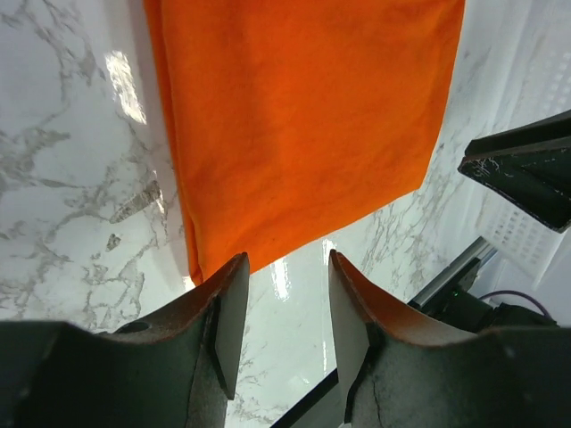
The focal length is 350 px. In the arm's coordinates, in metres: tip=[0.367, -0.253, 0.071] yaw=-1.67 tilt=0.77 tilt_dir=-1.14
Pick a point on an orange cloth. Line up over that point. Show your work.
Orange cloth: at (304, 106)
Where the gripper would land: (233, 220)
Offset right in the image: about 0.050 m
Offset up in the image: about 0.048 m
Image right, in the arm's axes = (cos(yaw), sin(yaw)) = (cos(-1.67), sin(-1.67)) = (-0.099, -0.995)
Image up, in the arm's axes = (-sin(yaw), cos(yaw)) = (0.995, -0.099)
Move = offset right * image right + offset up * image up = 0.050 * (-0.099, -0.995) + 0.048 * (0.995, -0.099) = (0.043, -0.055) m
Target = tip + move = (0.367, -0.253) + (0.043, -0.055) = (0.410, -0.308) m
Distance to move = sqrt(0.043^2 + (-0.055)^2) = 0.070 m
Lined up to begin with (within 0.02 m)? 0.070 >= 0.02, so no
